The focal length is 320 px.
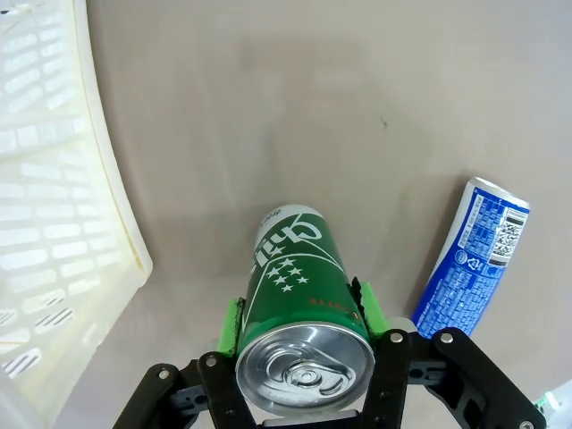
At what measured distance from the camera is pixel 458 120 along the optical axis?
203mm

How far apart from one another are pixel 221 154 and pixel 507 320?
31.1cm

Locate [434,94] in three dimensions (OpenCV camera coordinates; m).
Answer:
(0.102, -0.087, 0.198)

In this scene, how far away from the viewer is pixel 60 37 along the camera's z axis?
0.150m

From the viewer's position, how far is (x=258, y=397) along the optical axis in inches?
4.42

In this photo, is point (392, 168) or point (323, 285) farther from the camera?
point (392, 168)

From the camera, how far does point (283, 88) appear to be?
0.199 m

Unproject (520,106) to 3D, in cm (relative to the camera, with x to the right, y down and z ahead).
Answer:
(18.3, -8.8, 19.7)

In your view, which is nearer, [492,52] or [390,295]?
[492,52]

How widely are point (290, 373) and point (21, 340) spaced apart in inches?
4.56

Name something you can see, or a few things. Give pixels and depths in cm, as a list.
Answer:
- cream Shopping basket (54, 180): 14.8 cm
- green can (300, 269): 13.3 cm
- blue can (472, 260): 19.1 cm

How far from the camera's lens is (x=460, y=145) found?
20.9 centimetres

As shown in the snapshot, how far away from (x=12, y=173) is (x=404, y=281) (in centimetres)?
27.1

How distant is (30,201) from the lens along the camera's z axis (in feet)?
0.414

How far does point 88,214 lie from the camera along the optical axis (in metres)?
0.178

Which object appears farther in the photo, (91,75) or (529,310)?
(529,310)

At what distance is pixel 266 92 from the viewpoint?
0.199 metres

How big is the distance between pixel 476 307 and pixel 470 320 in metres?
0.012
